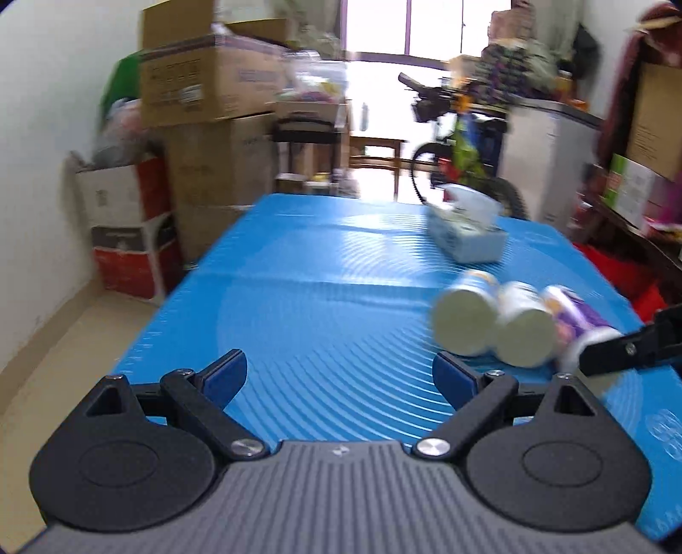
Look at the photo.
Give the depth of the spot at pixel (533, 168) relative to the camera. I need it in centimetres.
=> About 133 cm from the camera.
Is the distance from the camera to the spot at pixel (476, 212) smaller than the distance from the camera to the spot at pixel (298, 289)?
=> nope
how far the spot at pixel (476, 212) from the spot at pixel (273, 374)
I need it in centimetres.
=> It comes to 36 cm.
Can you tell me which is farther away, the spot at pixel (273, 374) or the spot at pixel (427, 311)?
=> It's the spot at pixel (427, 311).
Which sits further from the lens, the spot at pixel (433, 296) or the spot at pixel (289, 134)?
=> Looks like the spot at pixel (289, 134).
